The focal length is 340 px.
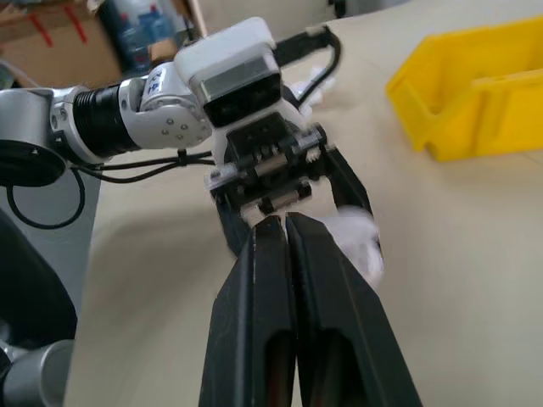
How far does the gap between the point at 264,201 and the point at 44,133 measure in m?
0.20

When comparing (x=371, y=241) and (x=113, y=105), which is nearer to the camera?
(x=371, y=241)

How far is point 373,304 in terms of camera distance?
0.06 metres

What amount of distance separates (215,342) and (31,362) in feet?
1.29

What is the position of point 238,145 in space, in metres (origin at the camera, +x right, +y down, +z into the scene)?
(-0.016, -0.033, 0.187)

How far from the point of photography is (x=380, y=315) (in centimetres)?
6.2

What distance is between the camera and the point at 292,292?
2.50 inches

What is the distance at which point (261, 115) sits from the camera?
0.20m

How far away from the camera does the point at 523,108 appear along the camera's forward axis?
257 mm

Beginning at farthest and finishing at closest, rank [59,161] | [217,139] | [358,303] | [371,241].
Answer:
1. [59,161]
2. [217,139]
3. [371,241]
4. [358,303]

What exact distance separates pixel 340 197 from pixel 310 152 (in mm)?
31

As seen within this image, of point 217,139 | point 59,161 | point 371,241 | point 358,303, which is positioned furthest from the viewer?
point 59,161

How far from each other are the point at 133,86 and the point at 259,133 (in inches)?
5.29

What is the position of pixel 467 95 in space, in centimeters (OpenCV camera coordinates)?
(15.1, -8.2, 24.8)

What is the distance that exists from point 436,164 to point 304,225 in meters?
0.26

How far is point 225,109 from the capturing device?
0.598ft

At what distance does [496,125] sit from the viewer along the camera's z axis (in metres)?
0.27

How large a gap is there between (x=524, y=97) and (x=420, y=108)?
0.07 metres

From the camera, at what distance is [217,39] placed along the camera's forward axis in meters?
0.17

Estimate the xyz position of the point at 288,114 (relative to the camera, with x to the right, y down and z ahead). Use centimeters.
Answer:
(1.3, -5.4, 20.3)

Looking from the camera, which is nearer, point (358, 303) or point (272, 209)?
point (358, 303)

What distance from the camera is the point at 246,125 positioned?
0.637 ft
